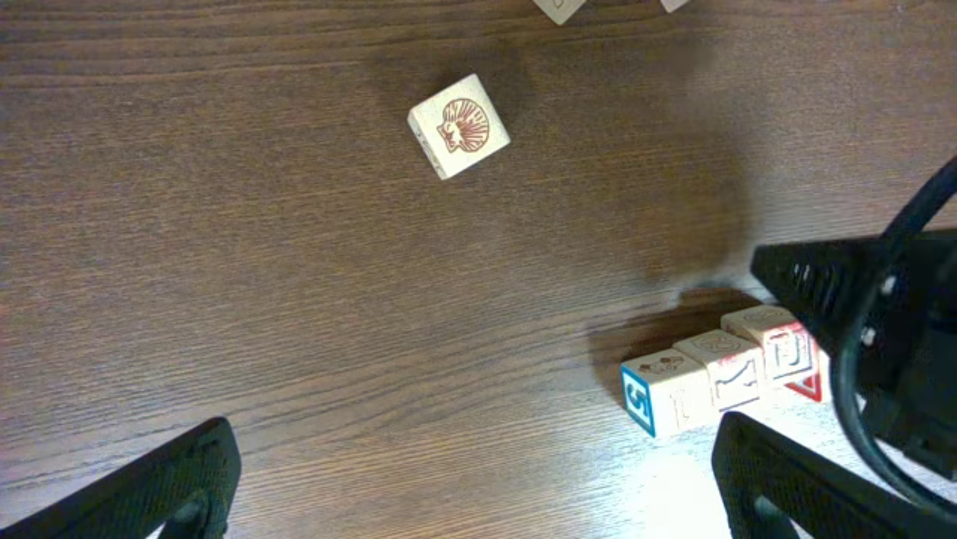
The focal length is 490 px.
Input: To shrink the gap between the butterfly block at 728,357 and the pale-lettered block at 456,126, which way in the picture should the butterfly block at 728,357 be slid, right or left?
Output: Left.
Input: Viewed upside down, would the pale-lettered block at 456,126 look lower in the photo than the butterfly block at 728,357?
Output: Yes.
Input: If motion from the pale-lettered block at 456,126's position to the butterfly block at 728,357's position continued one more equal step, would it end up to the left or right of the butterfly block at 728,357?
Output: Right.
